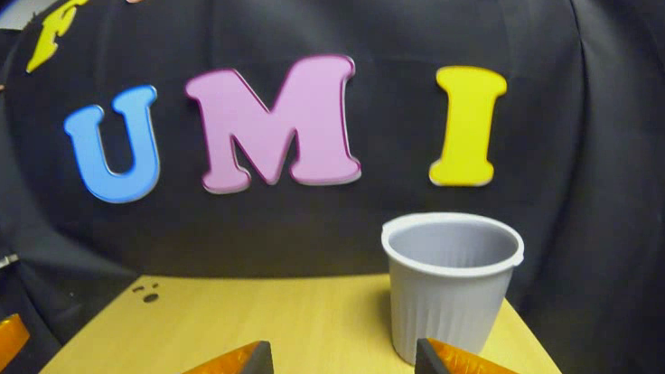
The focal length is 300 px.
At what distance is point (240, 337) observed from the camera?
1.561 feet

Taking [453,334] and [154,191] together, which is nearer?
[453,334]

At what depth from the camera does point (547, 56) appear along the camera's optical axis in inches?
17.83

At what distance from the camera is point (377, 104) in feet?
1.665

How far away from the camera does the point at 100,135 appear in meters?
0.498

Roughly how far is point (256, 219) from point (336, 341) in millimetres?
321

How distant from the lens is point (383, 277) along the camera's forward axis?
69.2 cm

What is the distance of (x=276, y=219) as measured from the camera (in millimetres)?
587

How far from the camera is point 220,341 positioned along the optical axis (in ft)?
1.515

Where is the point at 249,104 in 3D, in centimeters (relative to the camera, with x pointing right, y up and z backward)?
(-15.0, 17.5, -49.8)

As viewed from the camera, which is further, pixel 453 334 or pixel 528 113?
pixel 528 113

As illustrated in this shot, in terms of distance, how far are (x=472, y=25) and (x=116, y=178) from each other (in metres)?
0.841

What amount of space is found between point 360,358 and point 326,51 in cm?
61.8

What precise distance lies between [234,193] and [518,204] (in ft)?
2.088

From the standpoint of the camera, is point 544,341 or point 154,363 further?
point 544,341

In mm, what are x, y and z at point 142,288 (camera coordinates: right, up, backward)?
(-553, -308, -649)

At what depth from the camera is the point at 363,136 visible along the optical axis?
1.737 feet

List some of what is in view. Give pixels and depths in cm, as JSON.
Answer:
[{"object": "bin", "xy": [452, 288], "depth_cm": 31.0}]
